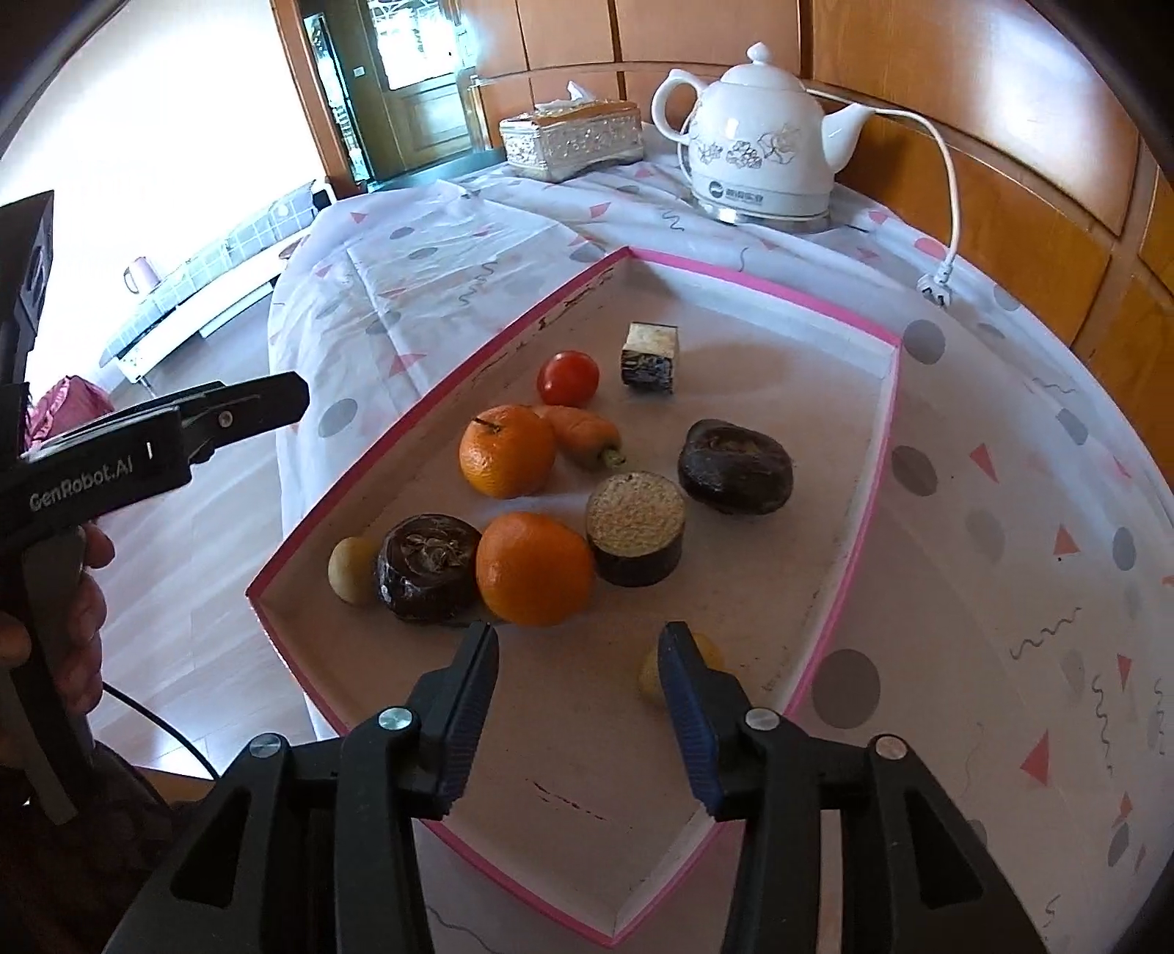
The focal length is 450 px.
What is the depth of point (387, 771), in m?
0.060
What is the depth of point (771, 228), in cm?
34.1
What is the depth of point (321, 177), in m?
1.607
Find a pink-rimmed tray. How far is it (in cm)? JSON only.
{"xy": [771, 295], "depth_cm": 23.0}
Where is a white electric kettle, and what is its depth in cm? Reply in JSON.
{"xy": [756, 147], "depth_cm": 27.6}
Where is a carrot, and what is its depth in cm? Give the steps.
Pixel: (582, 434)
Edge pixels: (568, 457), (589, 411)
Apparent size = √((589 - 568)² + (457 - 411)²) = 51 px
Actual size ≈ 2.2 cm
Distance = focal length · actual size / apparent size = 450 · 2.2 / 51 = 19.4 cm
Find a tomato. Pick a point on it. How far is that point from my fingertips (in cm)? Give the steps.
Where the fingertips would meet: pixel (580, 636), depth ≈ 12.9 cm
Tomato: pixel (566, 376), depth ≈ 20.6 cm
Forward = object depth - fingertip depth = 20.6 - 12.9 = 7.7 cm
Right of the fingertips ≈ -0.6 cm
Down from the fingertips ≈ -10.0 cm
Straight-line distance = √(forward² + right² + down²) = √(7.7² + (-0.6)² + (-10.0)²) = 12.6 cm
